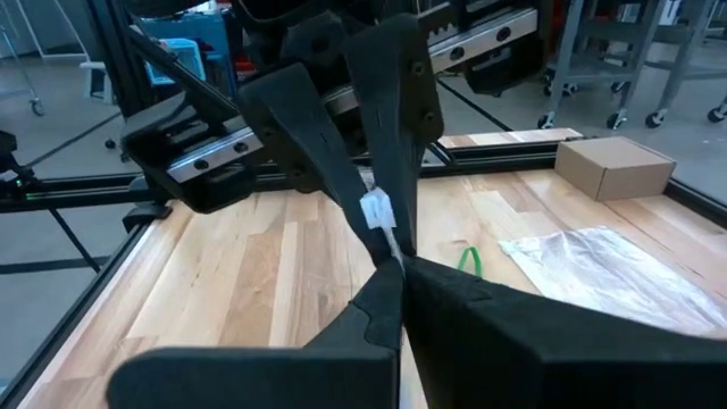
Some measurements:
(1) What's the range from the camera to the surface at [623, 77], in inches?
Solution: about 112.5 inches
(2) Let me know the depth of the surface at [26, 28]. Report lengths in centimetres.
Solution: about 399.1 centimetres
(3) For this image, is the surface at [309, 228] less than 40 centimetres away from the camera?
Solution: nope
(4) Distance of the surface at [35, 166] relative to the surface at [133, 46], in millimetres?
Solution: about 2912 millimetres
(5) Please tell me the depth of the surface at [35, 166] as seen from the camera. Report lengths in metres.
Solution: about 2.549 metres
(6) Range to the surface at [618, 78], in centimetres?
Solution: about 286.3 centimetres
